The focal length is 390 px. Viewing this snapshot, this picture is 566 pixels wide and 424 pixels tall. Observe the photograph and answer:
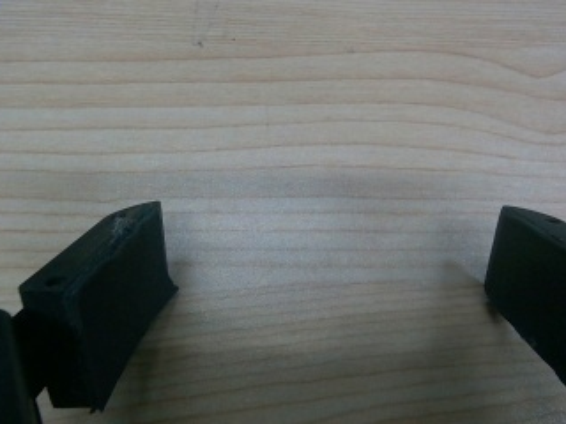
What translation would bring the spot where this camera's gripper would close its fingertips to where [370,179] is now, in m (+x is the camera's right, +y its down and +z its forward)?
(0.014, -0.017, 0.001)

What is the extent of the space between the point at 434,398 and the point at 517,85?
0.351ft

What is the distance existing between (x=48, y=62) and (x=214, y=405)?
12.9cm

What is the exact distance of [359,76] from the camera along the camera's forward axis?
133mm

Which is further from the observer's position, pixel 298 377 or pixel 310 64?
pixel 310 64

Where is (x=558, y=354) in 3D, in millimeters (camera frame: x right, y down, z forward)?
(50, 26, 68)

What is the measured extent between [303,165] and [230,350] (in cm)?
5.7

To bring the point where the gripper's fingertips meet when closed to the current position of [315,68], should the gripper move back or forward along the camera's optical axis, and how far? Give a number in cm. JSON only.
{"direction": "forward", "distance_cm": 2.2}

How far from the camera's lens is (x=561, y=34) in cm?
14.1

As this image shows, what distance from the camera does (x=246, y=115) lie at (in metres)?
0.126

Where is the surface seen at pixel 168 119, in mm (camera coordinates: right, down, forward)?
(-37, -30, 126)

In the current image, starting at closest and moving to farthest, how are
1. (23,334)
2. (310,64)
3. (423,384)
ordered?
(23,334)
(423,384)
(310,64)

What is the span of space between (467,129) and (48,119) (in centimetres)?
13.6

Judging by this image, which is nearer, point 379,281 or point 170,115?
point 379,281

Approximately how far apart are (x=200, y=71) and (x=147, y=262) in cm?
8.0

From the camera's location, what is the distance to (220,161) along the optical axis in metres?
0.118

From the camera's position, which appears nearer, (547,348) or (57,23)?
(547,348)

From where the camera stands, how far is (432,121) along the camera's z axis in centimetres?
12.4

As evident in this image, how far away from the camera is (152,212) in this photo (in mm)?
86

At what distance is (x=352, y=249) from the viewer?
0.105 metres

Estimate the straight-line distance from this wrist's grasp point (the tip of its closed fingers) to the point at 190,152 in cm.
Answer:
4.9

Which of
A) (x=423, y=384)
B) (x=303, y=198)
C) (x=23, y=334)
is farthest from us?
(x=303, y=198)

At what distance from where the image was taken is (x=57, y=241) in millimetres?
107

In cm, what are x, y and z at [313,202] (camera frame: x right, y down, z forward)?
(0.9, -0.3, 11.1)

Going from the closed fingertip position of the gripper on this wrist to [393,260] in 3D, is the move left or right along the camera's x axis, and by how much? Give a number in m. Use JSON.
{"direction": "right", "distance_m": 0.018}

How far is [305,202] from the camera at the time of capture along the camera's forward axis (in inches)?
4.38

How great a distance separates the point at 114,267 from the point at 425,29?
13.7cm
